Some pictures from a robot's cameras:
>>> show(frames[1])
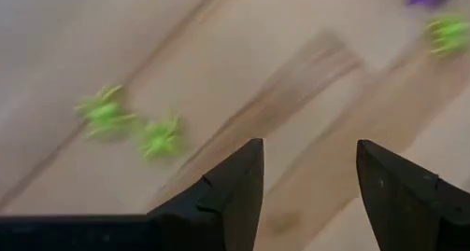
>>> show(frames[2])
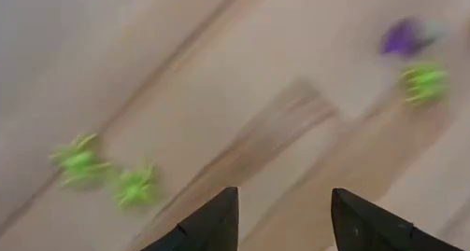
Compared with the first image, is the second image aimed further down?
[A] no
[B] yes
[A]
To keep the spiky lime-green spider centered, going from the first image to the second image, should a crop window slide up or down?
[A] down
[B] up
[A]
